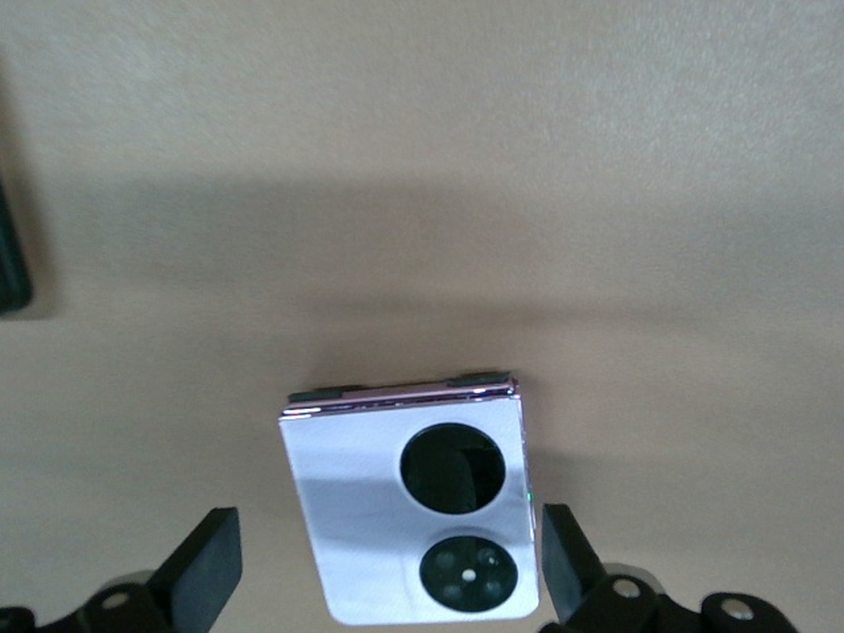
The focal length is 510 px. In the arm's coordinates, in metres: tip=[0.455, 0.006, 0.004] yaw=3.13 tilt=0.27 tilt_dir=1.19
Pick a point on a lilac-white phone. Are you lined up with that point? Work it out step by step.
Lilac-white phone: at (381, 501)
Going straight down, the gripper lands at: (394, 515)
Gap right in the image ≈ -0.004 m
Gap up in the image ≈ 0.005 m
Image right, in the arm's axes = (cos(yaw), sin(yaw)) = (cos(3.13), sin(3.13)) = (-1.000, 0.012)
Image up, in the arm's axes = (-sin(yaw), cos(yaw)) = (-0.012, -1.000)
Move = gap right · image right + gap up · image up = -0.004 · (-1.000, 0.012) + 0.005 · (-0.012, -1.000) = (0.004, -0.005) m
New position = tip + move = (0.455, 0.006) + (0.004, -0.005) = (0.459, 0.001) m
Distance to move = √(0.004² + (-0.005)²) = 0.006 m
Lined up (within 0.02 m)? 0.006 < 0.02, so yes
